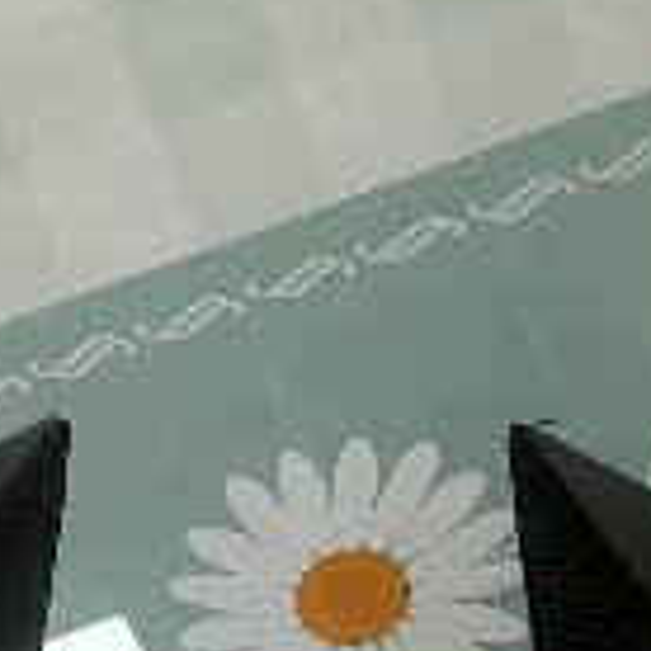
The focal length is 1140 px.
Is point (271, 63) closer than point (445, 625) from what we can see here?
Yes

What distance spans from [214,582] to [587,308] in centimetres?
14.9

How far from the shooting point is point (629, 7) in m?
0.32

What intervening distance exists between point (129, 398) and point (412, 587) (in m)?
0.12

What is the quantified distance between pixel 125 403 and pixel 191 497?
0.127 feet

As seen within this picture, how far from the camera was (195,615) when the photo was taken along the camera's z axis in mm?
378

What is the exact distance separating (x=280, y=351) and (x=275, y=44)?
92 mm

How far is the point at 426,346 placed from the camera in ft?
1.14

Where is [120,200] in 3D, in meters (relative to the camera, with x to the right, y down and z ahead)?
(-0.059, -0.036, 0.323)

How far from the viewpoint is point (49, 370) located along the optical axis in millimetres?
340

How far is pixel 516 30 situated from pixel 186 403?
0.482ft

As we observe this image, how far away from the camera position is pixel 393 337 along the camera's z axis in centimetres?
34.6

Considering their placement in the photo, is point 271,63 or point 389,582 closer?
point 271,63

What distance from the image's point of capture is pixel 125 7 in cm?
30.3

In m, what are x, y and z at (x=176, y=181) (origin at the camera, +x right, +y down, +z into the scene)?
(-0.042, -0.041, 0.322)

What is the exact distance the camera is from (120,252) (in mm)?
328

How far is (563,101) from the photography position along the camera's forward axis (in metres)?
0.32

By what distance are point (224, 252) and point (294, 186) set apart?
0.03m

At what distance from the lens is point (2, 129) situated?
0.31 m

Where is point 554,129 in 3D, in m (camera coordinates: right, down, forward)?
(0.066, -0.057, 0.327)
